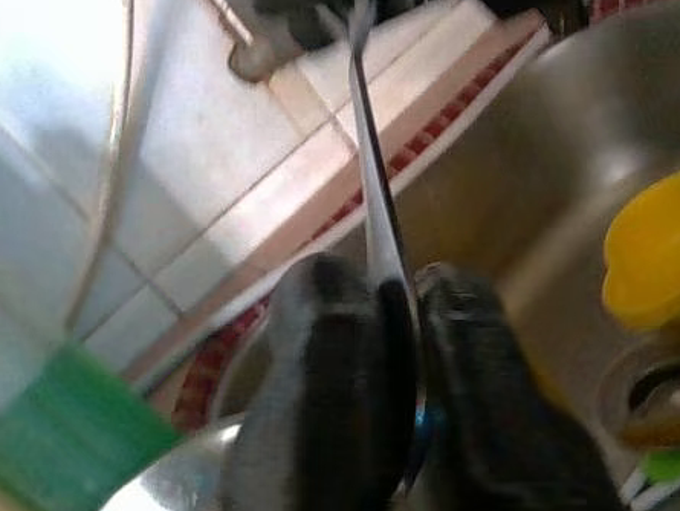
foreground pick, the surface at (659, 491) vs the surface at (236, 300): surface at (659, 491)
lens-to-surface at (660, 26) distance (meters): 0.419
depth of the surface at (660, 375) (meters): 0.362
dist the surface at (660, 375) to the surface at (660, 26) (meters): 0.239
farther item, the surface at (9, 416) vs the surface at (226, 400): surface at (226, 400)
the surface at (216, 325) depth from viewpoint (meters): 0.393
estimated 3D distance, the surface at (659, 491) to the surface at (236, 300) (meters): 0.261
